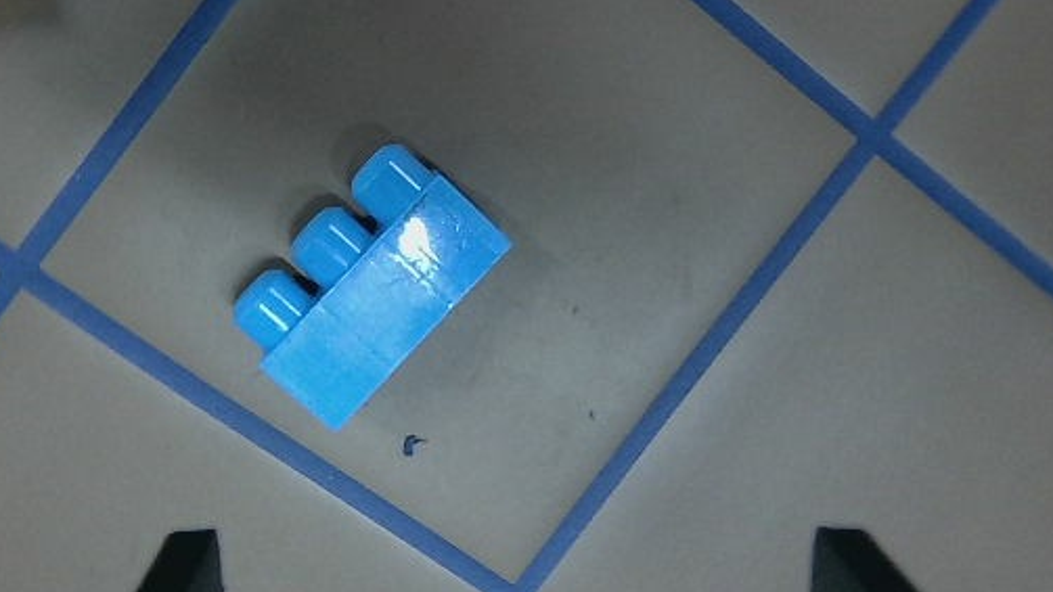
Left or right: in which direction does the blue block at <342, 329> need to move to be horizontally centred, with the camera kept still? Answer: right
So the gripper opens to 30 mm. Is the blue block at <342, 329> too wide for it? Answer yes or no. Answer: yes
